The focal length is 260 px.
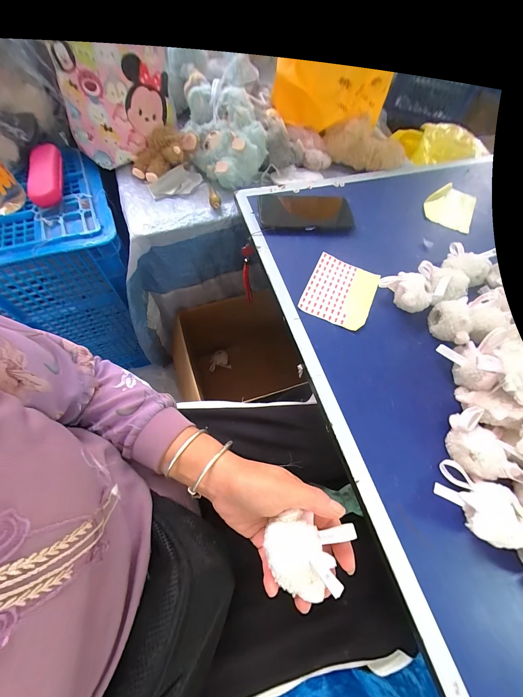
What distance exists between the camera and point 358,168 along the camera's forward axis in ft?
1.827

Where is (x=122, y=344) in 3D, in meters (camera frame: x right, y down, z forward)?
(-0.376, -0.010, 0.701)

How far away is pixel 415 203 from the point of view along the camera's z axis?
489 millimetres

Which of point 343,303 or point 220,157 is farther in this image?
point 220,157

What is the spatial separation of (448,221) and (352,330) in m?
0.327

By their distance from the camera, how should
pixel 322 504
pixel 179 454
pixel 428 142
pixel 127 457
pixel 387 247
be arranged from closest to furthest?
pixel 322 504 < pixel 179 454 < pixel 127 457 < pixel 387 247 < pixel 428 142

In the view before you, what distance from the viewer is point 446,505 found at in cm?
28.2

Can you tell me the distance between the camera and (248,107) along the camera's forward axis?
525 millimetres

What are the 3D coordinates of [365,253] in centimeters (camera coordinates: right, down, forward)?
(17.6, -16.0, 43.9)

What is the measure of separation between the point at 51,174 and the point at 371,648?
2.682 feet

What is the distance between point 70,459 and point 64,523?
0.044m

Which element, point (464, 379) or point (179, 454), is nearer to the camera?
point (179, 454)

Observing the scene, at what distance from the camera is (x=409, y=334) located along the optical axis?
37.6cm

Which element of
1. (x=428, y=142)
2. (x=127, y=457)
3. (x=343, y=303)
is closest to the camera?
(x=127, y=457)

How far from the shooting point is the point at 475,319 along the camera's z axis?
1.162 feet

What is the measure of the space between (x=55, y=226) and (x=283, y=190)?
412mm

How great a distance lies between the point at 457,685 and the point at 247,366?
2.433 feet

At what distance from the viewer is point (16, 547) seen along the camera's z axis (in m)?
0.156

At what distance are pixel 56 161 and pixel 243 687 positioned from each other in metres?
0.810

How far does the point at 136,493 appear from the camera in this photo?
28.5 cm

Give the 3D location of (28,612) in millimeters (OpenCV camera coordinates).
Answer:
(-137, 155, 153)

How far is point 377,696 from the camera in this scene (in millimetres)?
537
